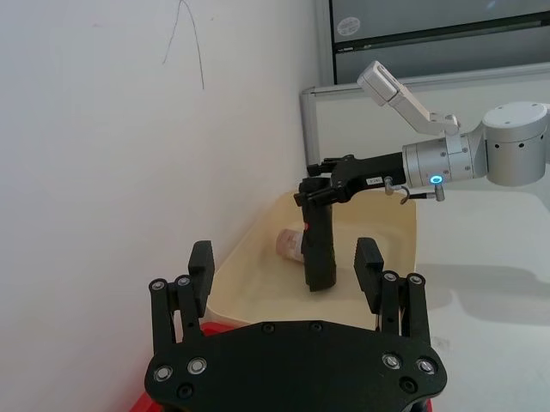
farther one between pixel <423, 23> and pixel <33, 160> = pixel <423, 23>
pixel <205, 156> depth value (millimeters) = 460
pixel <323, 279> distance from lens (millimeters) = 493
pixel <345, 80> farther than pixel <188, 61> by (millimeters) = 789
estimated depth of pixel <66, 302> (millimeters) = 271
